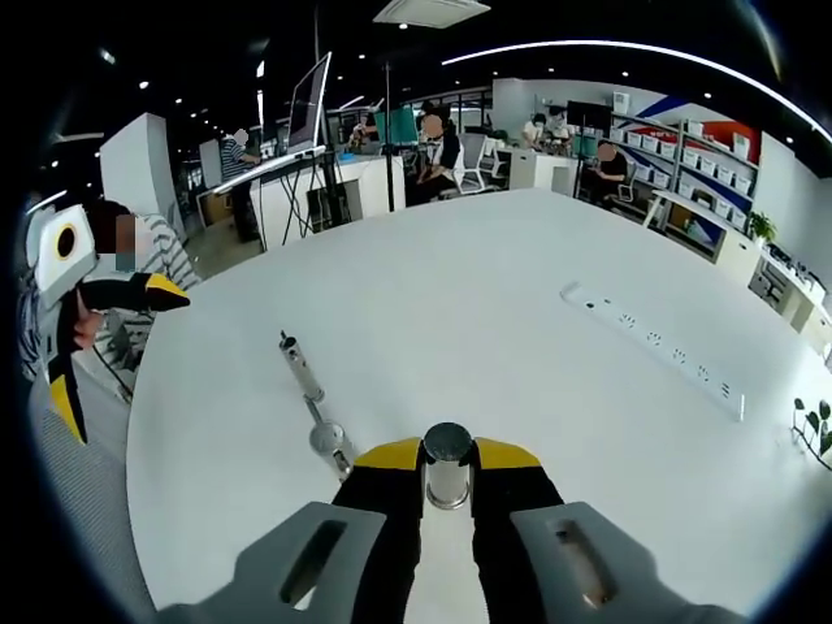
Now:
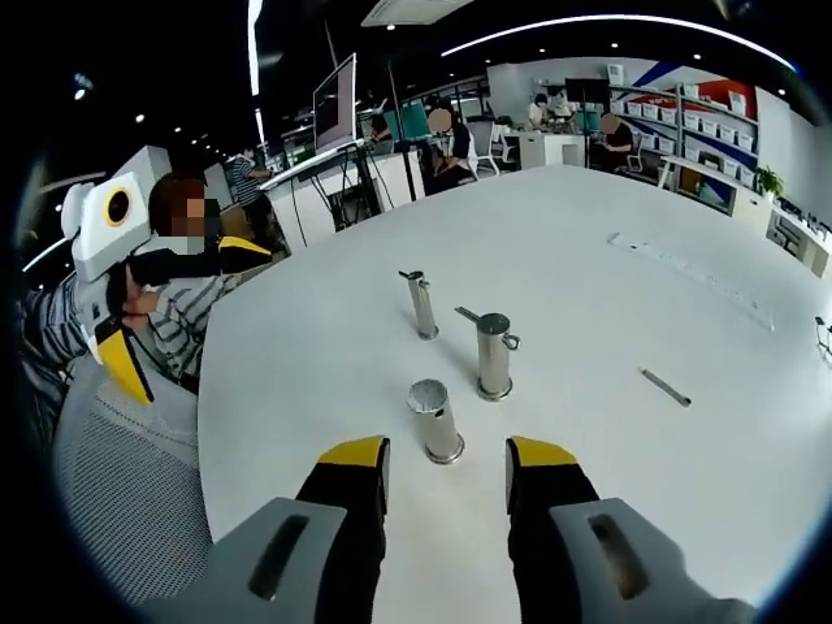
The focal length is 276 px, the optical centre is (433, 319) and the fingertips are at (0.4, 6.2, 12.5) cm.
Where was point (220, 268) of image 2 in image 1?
[148, 305]
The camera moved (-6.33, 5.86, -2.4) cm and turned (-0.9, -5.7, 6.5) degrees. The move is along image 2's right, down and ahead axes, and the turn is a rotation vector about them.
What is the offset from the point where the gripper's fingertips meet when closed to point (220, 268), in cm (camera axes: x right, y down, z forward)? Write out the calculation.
Same point in image 1: (148, 305)
Lens distortion: too large to triangulate
Estimated depth ≈ 16.6 cm
Right of the camera ≈ -16.8 cm
Down from the camera ≈ -4.0 cm
From the fingertips = (right, down, depth) − fingertips = (-16.8, -4.0, 16.6) − (0.4, 6.2, 12.5) = (-17.2, -10.2, 4.1) cm
Would closing now pinch that exact spot? no
